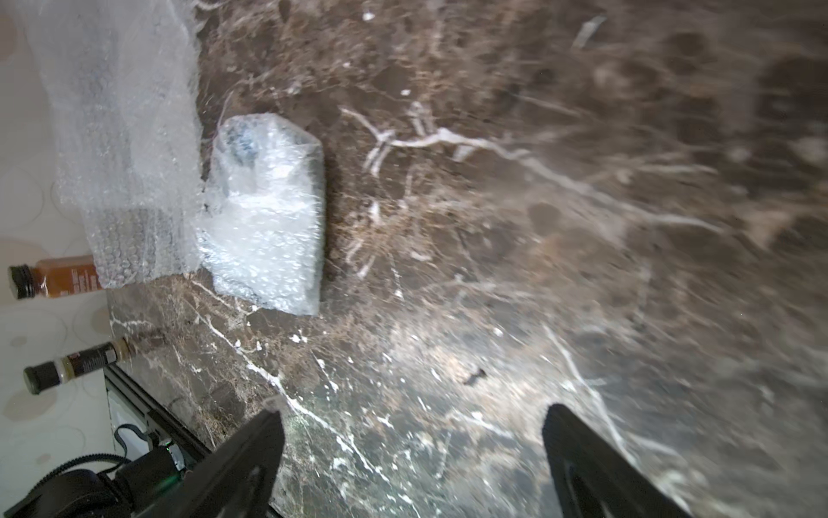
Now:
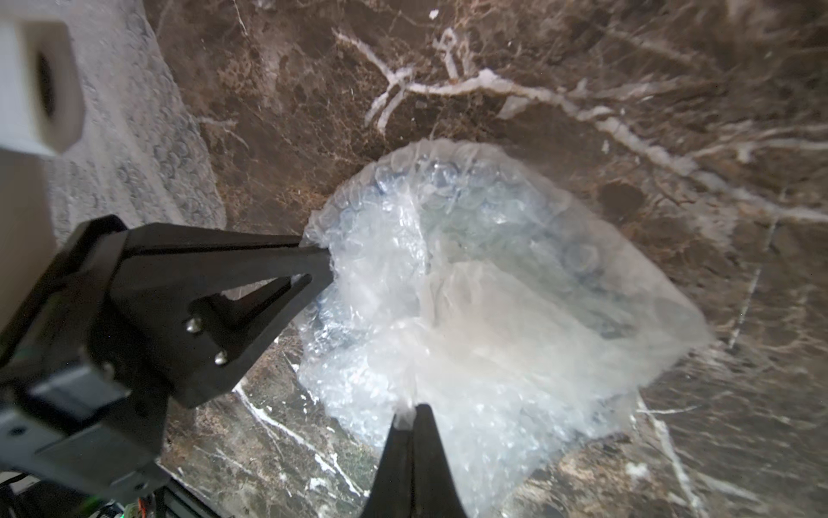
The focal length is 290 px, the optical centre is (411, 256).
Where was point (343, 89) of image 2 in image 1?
[348, 146]
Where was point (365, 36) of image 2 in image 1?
[361, 110]
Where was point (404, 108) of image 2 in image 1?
[390, 158]
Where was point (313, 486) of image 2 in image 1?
[335, 466]
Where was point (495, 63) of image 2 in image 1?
[449, 123]
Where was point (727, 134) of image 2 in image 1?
[609, 164]
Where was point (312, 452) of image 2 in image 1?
[334, 435]
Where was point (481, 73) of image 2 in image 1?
[440, 130]
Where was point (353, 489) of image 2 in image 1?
[366, 466]
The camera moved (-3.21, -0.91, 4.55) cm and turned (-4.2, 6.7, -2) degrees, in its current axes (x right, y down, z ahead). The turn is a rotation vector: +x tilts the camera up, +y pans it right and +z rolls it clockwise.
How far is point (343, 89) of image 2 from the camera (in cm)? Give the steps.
Same point in image 1: (348, 146)
Lens distortion: small, but non-square pixels can throw off triangulation
Depth by eye ≈ 15.9 cm
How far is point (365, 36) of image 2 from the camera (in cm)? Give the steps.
Same point in image 1: (361, 110)
Lens distortion: small, but non-square pixels can throw off triangulation
Depth by eye ≈ 14.9 cm
